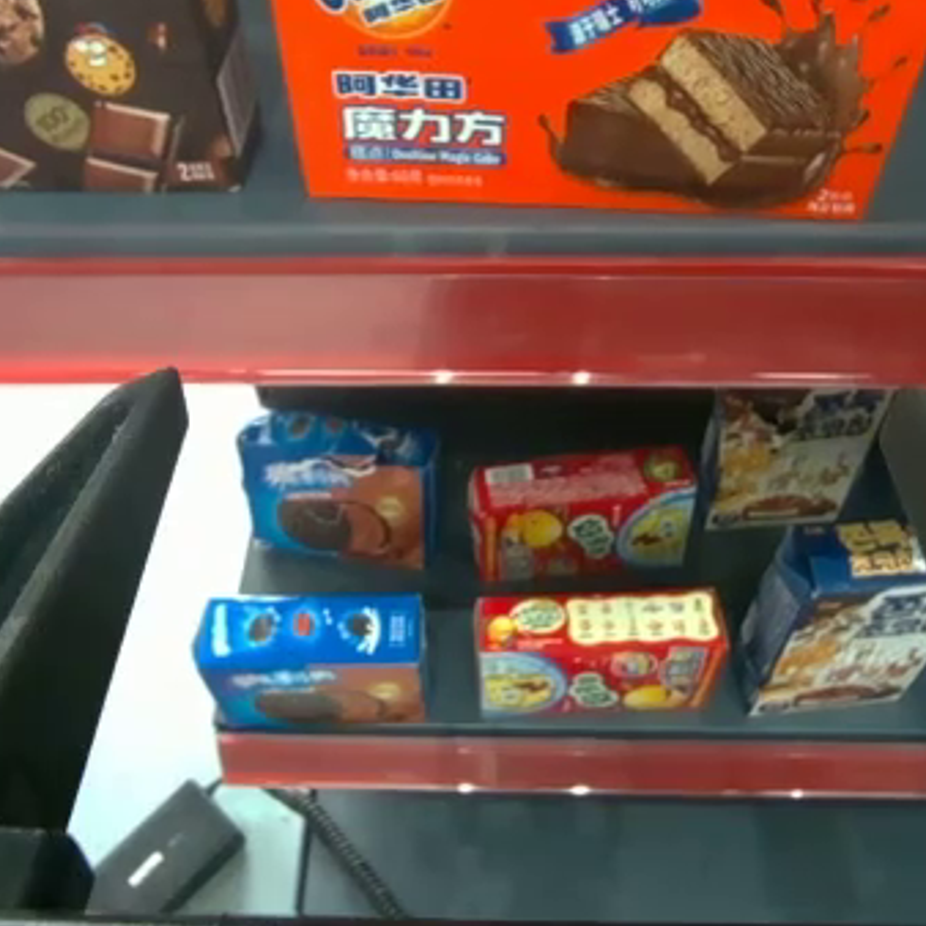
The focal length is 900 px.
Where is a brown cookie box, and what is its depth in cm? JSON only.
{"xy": [56, 67], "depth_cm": 26.9}
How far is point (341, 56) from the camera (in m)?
0.263
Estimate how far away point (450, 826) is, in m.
1.007
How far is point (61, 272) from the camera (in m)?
0.287
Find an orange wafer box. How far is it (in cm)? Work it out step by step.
Location: (615, 80)
Opposite edges: (289, 87), (913, 87)
Apparent size = 913 - 289 = 624 px
Real size ≈ 18.0 cm
Depth = focal length * real size / apparent size = 900 * 18.0 / 624 = 26.0 cm
